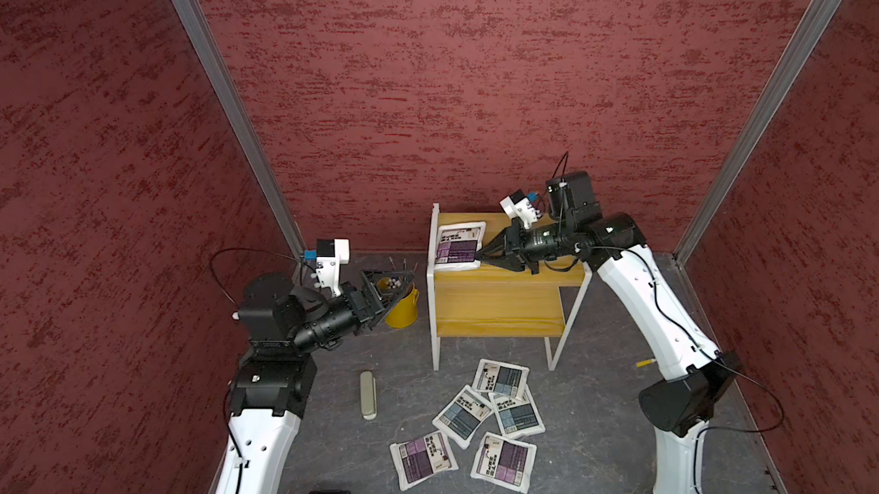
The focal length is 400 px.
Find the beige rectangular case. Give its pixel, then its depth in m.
(369, 387), 0.912 m
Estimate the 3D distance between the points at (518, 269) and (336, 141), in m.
0.60
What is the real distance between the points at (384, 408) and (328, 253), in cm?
47.2
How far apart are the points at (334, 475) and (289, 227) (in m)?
0.71
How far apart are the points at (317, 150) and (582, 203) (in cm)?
72.3
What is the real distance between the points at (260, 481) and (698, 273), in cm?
122.1
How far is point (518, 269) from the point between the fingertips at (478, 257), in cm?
8.2
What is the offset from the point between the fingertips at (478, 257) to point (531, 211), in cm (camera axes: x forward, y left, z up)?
-1.9, -9.5, 8.2
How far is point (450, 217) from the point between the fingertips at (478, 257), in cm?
16.4
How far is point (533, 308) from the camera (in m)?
0.90
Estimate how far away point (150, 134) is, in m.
0.69
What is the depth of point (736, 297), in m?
1.02
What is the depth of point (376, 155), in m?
1.01
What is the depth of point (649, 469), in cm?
84.2
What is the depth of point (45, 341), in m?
0.52
